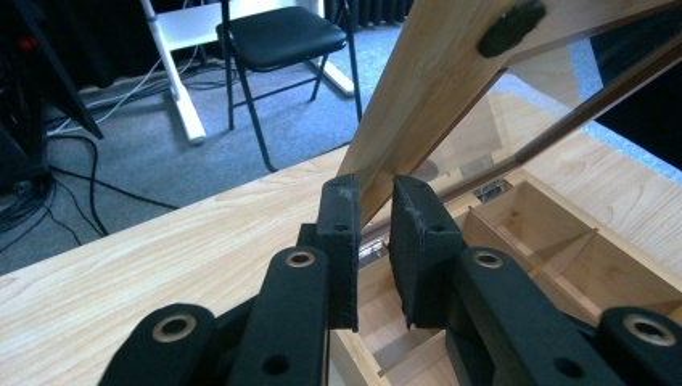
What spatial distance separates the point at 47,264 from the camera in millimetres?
345

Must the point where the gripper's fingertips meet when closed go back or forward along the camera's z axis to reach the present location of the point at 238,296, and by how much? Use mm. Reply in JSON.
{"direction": "forward", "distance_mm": 205}

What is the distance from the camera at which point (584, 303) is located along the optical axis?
0.981 feet

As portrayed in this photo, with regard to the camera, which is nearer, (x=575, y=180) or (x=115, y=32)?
(x=575, y=180)

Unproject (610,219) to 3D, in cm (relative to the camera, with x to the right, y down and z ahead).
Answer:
(29.3, 2.8, 37.7)

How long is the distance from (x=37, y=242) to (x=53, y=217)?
0.104m

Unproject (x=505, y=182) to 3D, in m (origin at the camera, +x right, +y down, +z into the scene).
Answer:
(0.149, -0.010, 0.316)

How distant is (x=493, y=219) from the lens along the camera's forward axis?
0.335m

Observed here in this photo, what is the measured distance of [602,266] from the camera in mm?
278

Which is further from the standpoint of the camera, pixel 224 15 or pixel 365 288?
pixel 224 15

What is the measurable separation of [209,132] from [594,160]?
1.413 metres

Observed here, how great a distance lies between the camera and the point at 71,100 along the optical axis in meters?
1.176

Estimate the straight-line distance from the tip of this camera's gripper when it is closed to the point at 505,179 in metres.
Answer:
0.246

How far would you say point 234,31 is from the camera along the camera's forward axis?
1.164 m

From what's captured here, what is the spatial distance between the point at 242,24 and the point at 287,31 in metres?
0.166

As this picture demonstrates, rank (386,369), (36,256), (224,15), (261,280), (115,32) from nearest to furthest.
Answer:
(386,369), (261,280), (224,15), (36,256), (115,32)

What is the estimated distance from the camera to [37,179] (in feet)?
4.228

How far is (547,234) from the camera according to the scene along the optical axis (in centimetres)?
31.3

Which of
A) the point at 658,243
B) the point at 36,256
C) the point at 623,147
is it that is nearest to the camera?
the point at 658,243

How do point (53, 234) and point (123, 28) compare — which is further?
point (123, 28)

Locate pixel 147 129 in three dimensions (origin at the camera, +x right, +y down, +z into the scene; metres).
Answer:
(-0.862, -0.285, 1.542)

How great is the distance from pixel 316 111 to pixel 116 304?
138.9 centimetres

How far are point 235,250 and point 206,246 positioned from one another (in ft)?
0.103

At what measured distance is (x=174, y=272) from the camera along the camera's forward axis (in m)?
0.337

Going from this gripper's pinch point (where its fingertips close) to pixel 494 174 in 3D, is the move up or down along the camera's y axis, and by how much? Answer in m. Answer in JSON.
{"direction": "up", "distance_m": 0.024}

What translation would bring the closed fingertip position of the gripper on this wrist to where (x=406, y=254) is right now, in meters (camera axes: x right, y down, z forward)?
(0.007, 0.008, -0.025)

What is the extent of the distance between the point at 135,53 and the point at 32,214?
0.971 meters
